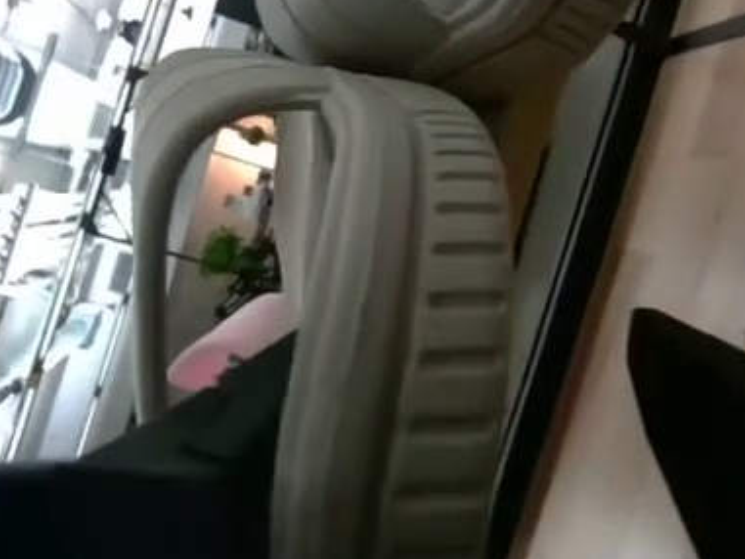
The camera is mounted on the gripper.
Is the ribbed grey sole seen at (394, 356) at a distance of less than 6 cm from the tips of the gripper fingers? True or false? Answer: true
